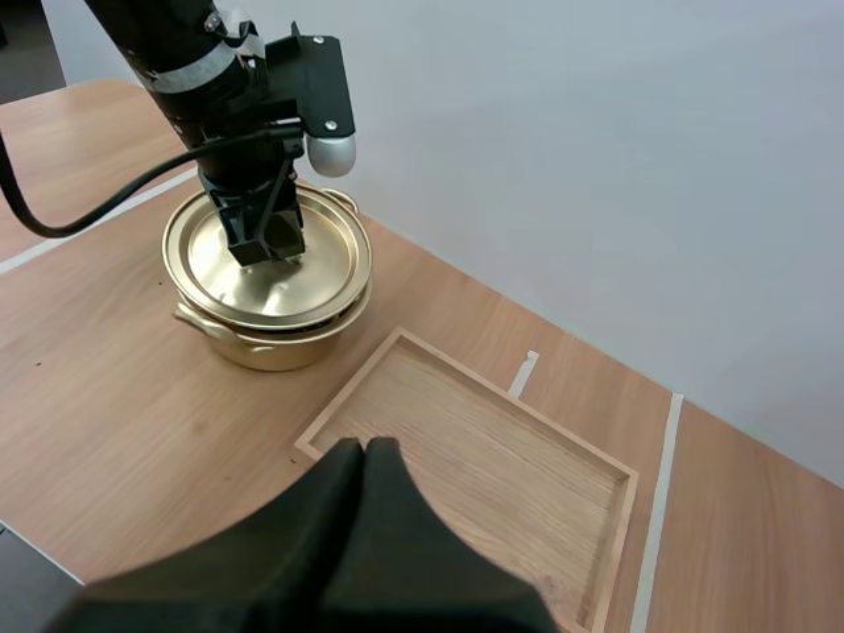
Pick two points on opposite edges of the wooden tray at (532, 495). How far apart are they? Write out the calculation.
True size ≈ 25.8 cm
Edges: (349, 382), (617, 562)
Apparent size = √((617 − 349)² + (562 − 382)²) = 323 px
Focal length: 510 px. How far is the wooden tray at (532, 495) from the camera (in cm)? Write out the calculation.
Distance from the camera = focal length × true size ÷ apparent size = 510 × 25.8 ÷ 323 = 40.7 cm
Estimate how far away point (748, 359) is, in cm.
50.4
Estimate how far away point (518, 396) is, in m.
0.508
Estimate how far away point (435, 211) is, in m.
0.578
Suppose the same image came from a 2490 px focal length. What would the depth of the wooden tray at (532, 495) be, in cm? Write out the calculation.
Distance from the camera = focal length × true size ÷ apparent size = 2490 × 25.8 ÷ 323 = 198.9 cm
